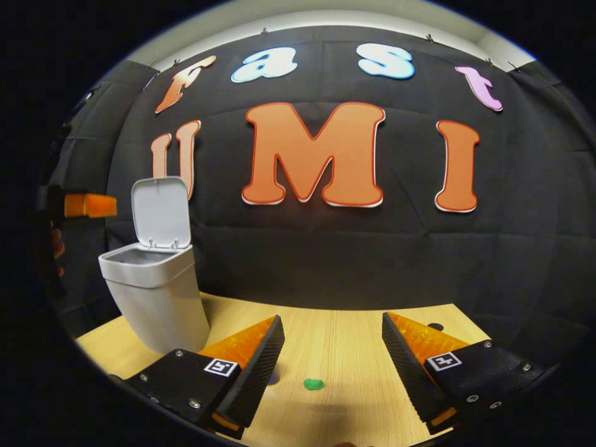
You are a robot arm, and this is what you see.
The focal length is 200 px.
the desktop at (338, 348) distance from viewpoint (cm): 47.5
the spot at (210, 93) depth value (cm): 53.3
distance camera to the spot at (328, 332) (cm): 55.6
the spot at (334, 155) depth estimate (cm): 56.3
